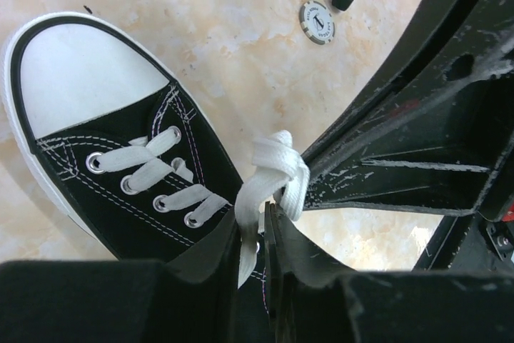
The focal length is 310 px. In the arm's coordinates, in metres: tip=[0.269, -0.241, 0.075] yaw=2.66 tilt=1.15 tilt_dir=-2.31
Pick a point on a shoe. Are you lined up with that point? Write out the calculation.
Shoe: pixel (130, 163)
Going straight down, the gripper lands at: (208, 218)
Gap right in the picture ≈ -0.057 m
Gap up in the picture ≈ 0.020 m
Picture right, in the arm's axes = (cos(yaw), sin(yaw)) = (cos(2.66), sin(2.66)) = (-0.886, 0.463)
Picture up, in the arm's axes = (-sin(yaw), cos(yaw)) = (-0.463, -0.886)
Move = gap right × picture right + gap up × picture up = -0.057 × (-0.886, 0.463) + 0.020 × (-0.463, -0.886) = (0.041, -0.044) m
New position = tip + move = (0.269, -0.241) + (0.041, -0.044) = (0.310, -0.285) m
Length of the move = √(0.041² + (-0.044)²) = 0.060 m
Lined up (within 0.02 m)? 0.060 ≥ 0.02, so no
